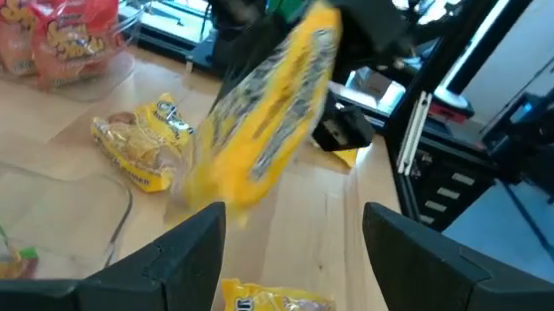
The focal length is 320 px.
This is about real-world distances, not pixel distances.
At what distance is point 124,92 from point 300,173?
30.0 centimetres

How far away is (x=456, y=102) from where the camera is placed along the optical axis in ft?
8.643

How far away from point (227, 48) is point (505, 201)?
8.800 feet

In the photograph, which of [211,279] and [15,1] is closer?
[211,279]

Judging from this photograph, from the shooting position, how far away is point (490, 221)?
7.229 feet

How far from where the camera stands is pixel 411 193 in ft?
1.745

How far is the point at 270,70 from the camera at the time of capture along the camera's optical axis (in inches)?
6.51

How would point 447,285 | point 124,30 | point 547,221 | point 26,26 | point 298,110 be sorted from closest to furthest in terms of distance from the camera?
point 447,285, point 298,110, point 26,26, point 124,30, point 547,221

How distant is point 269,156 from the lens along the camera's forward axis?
14.7 cm

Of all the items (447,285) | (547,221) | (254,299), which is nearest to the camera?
(447,285)

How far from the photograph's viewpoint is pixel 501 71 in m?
3.131

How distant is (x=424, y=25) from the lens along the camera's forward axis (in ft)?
1.753

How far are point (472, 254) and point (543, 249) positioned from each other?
273.3 cm

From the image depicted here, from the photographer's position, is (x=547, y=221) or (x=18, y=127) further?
(x=547, y=221)

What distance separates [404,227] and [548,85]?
4007 mm

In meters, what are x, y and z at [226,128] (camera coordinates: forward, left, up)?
(0.158, 0.025, 0.013)

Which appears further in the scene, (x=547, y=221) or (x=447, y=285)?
(x=547, y=221)

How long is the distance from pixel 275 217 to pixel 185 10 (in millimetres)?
2594

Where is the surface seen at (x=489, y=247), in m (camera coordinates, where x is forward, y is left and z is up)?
(1.961, -1.273, -0.555)

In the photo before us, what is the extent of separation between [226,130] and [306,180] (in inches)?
12.92

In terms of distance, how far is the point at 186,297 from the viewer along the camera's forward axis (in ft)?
0.223

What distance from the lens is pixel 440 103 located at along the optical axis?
8.620 ft

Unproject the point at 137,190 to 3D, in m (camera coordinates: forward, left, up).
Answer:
(0.359, 0.159, -0.040)
